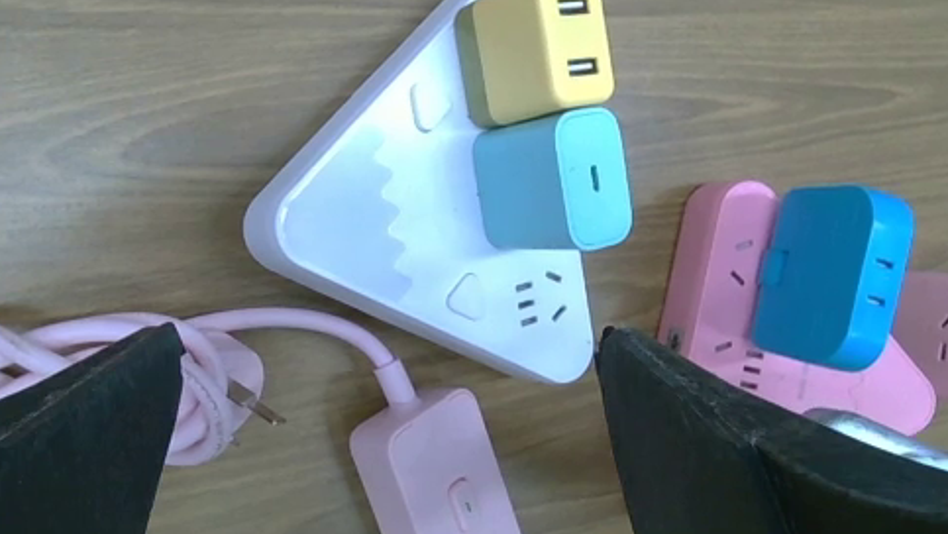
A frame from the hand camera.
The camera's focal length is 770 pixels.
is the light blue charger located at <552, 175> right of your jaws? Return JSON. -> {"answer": true}
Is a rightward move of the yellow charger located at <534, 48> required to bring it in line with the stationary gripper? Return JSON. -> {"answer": false}
